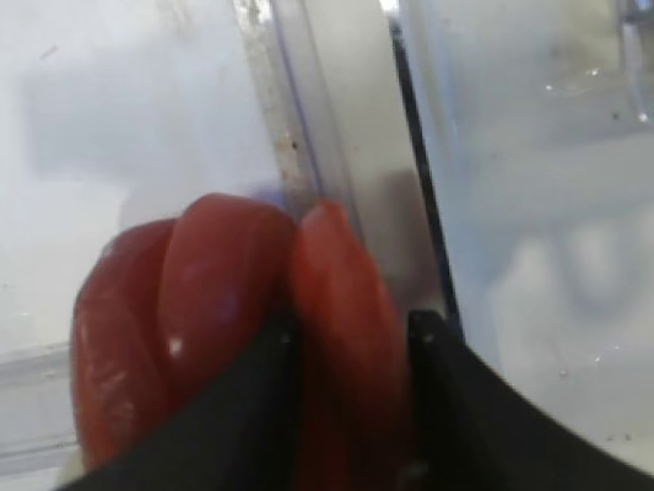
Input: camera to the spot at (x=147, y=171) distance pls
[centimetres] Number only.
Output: 15.5
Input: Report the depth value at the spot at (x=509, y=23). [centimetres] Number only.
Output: 13.1
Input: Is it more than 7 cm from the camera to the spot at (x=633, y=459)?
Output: Yes.
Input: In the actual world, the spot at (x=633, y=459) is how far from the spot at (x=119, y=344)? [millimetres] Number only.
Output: 135
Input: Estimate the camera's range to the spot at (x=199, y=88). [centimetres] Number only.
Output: 14.6
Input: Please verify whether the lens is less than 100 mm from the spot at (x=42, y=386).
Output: No.
